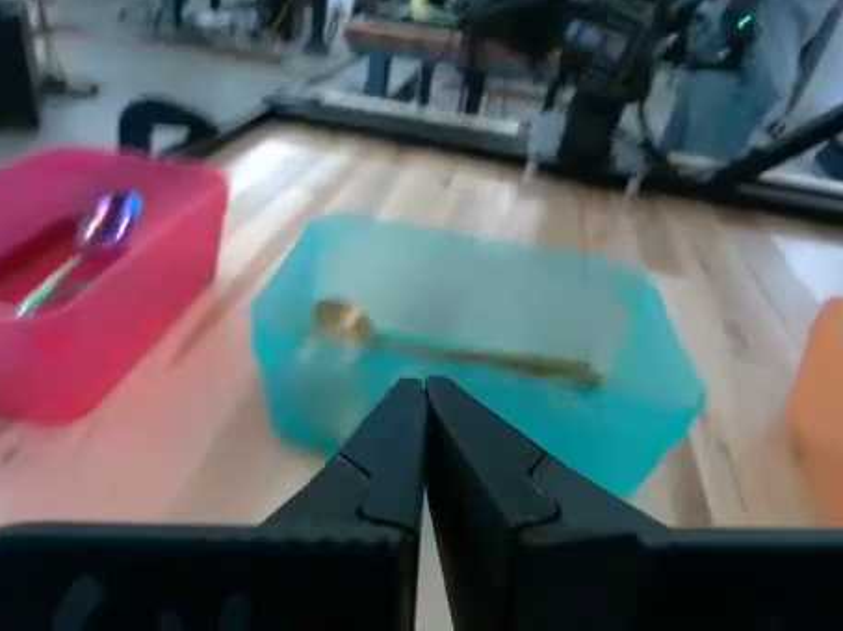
how far ahead of the gripper tips is the gold spoon at (342, 323) along its axis
Use cm. Format: JSON
Answer:
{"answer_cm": 21.8}
How far from the camera would you say the shiny purple spoon at (106, 223) is in cm? Format: JSON
Answer:
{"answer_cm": 38.3}
